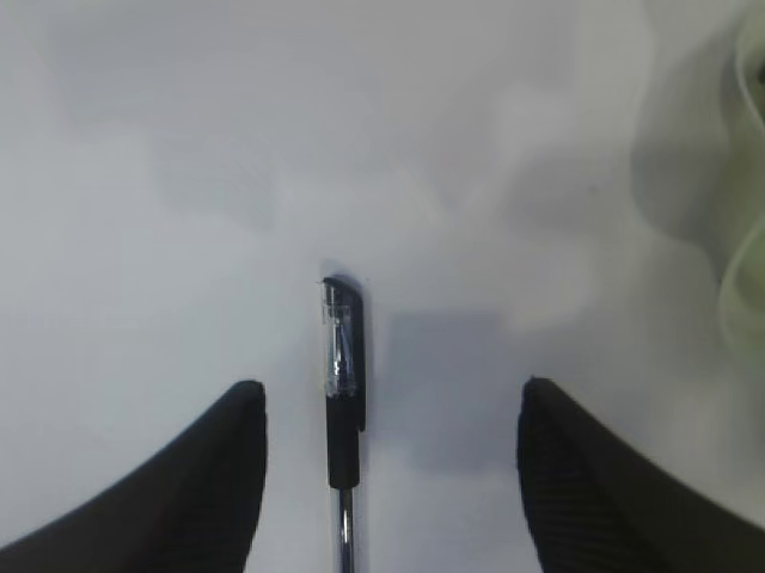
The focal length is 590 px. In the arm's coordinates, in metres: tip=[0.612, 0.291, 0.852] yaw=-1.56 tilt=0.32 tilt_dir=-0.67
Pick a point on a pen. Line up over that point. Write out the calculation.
Pen: at (343, 382)
Going straight down, the gripper lands at: (346, 338)
Gap right in the picture: about -0.001 m
Gap up in the picture: about -0.014 m
Picture right, in the arm's axes = (cos(yaw), sin(yaw)) = (cos(-1.56), sin(-1.56)) = (0.011, -1.000)
Picture up, in the arm's axes = (-sin(yaw), cos(yaw)) = (1.000, 0.011)
Move = gap right * picture right + gap up * picture up = -0.001 * (0.011, -1.000) + (-0.014) * (1.000, 0.011) = (-0.014, 0.001) m
Target = tip + move = (0.612, 0.291) + (-0.014, 0.001) = (0.598, 0.292) m
Length of the move = sqrt((-0.014)^2 + 0.001^2) = 0.014 m
Lined up already (within 0.02 m)? 0.014 < 0.02, so yes
